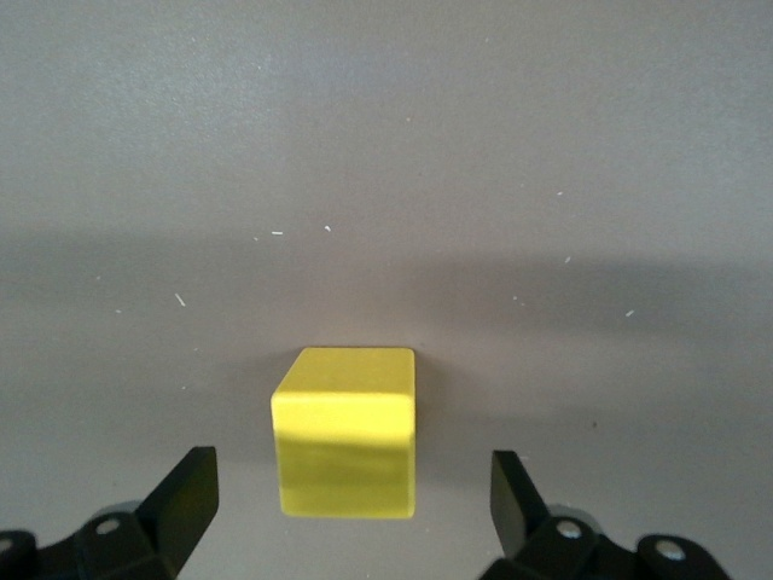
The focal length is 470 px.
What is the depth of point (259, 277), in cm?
20.2
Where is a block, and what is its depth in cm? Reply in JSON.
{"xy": [347, 429], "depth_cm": 16.5}
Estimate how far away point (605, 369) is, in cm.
20.2
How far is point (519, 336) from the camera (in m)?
0.20
